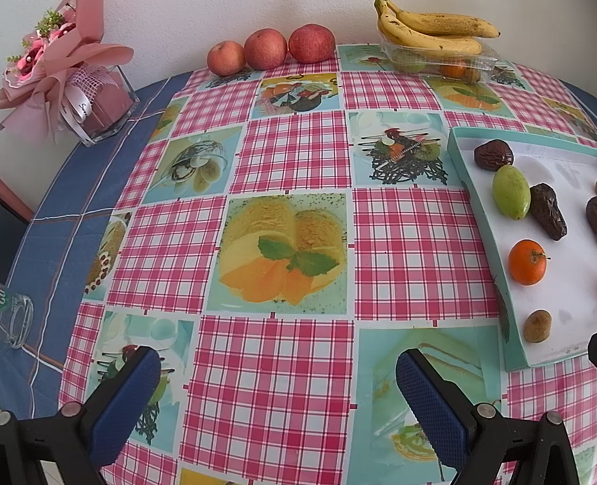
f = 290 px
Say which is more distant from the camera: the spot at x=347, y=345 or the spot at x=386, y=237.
the spot at x=386, y=237
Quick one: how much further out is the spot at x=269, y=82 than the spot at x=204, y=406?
about 8.0 inches
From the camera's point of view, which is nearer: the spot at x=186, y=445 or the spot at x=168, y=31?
the spot at x=186, y=445
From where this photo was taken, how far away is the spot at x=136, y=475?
about 5.6 inches
